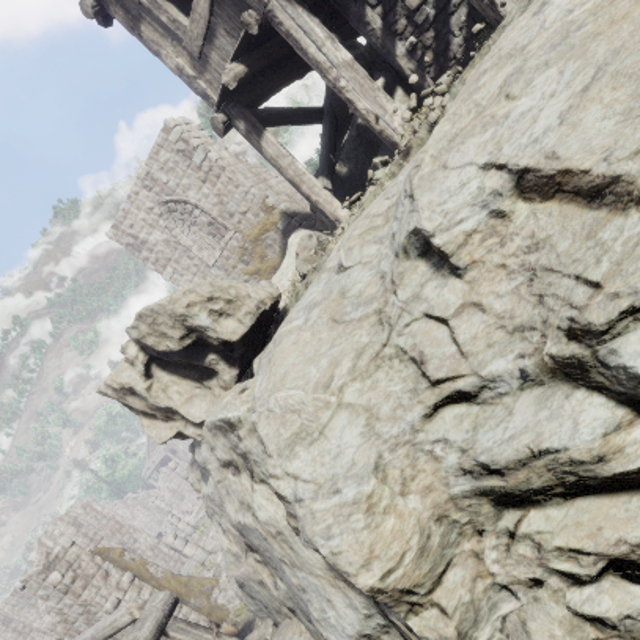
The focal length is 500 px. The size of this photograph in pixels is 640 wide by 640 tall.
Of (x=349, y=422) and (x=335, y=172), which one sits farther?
(x=335, y=172)

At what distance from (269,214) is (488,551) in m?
19.1

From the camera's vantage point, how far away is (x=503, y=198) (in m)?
4.44

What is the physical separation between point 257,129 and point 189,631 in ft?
33.8

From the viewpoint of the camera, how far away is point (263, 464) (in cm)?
670

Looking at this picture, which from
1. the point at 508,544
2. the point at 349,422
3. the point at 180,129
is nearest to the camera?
the point at 508,544

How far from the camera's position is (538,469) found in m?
3.90

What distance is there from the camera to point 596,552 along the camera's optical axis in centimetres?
380

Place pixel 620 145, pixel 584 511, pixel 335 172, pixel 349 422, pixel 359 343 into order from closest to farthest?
pixel 620 145 < pixel 584 511 < pixel 349 422 < pixel 359 343 < pixel 335 172

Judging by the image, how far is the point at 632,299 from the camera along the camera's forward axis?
3.36 metres

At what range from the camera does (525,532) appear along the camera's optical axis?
427cm

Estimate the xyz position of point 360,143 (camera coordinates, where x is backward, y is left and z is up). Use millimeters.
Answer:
(-10546, -890, 3531)

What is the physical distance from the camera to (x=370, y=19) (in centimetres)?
983

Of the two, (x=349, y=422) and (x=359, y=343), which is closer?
(x=349, y=422)

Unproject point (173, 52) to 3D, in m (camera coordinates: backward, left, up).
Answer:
(-9.97, 2.60, 4.82)

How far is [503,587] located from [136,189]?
73.1 ft

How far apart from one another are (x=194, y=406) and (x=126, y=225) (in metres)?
17.1

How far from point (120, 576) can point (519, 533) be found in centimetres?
1542

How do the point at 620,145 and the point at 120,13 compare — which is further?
the point at 120,13

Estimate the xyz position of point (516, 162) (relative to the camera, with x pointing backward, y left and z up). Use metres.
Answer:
(-4.26, -1.69, 1.32)

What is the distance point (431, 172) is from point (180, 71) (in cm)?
686

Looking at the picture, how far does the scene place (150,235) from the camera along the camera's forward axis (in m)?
23.6

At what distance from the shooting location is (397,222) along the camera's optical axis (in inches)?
226
